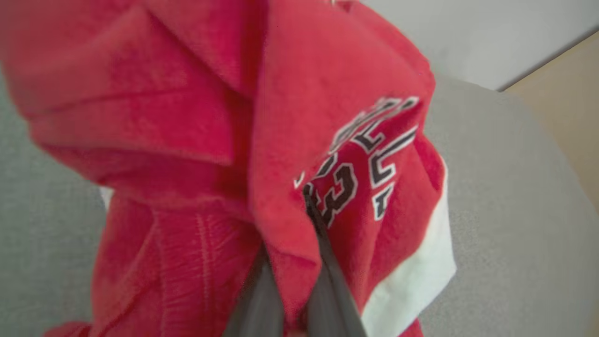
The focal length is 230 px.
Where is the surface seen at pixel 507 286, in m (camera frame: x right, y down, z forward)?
(0.185, 0.087, 0.187)

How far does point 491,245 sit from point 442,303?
0.297ft

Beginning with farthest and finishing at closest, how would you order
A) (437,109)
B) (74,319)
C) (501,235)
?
(437,109), (501,235), (74,319)

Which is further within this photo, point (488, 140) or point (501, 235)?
point (488, 140)

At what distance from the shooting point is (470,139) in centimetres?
26.4

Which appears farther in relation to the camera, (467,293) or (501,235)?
(501,235)

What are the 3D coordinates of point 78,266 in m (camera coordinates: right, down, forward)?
(-0.112, 0.041, 0.114)

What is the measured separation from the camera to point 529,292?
0.640 ft

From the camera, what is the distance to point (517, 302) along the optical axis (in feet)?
0.607

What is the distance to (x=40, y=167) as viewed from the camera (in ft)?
0.434

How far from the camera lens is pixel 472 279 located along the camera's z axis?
0.175 meters

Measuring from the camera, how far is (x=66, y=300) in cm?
10.8

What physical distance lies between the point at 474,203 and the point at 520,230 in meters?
0.069

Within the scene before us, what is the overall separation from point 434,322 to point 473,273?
6.2 centimetres

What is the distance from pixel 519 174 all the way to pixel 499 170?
1.75 inches

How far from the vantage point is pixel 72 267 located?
113mm

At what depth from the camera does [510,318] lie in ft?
0.574

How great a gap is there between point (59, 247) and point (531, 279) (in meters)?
0.366

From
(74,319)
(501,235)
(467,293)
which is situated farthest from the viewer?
(501,235)

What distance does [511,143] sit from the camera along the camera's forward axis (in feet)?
0.996

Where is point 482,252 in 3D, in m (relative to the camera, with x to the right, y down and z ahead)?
(0.164, 0.057, 0.192)

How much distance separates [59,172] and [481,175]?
1.177 feet
